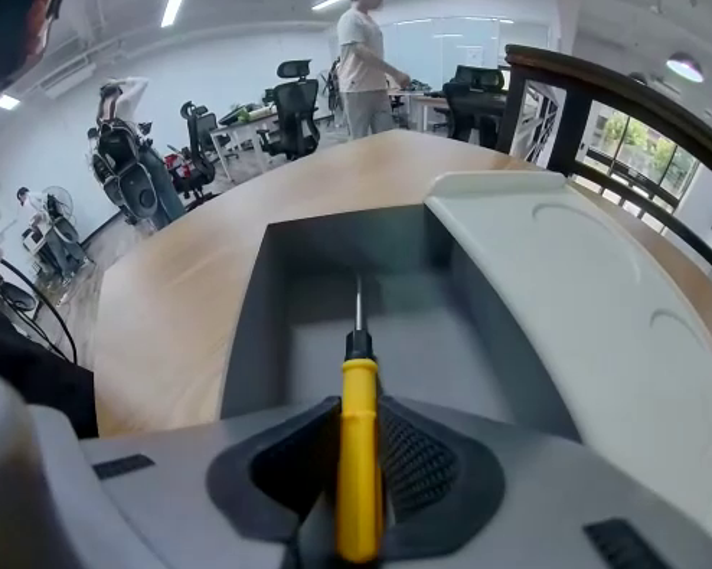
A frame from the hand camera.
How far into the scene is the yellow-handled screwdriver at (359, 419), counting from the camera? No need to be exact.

Approximately 10 cm.

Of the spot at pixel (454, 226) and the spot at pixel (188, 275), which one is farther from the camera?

The spot at pixel (188, 275).

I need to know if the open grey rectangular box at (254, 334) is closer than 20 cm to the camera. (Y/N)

Y.

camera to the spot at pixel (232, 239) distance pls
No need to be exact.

Approximately 26 cm.

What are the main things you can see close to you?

Yellow-handled screwdriver, open grey box, white lid-like panel, table

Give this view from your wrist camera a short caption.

Gripper holding a screwdriver over an open box

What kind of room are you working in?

A bright, open office-like room

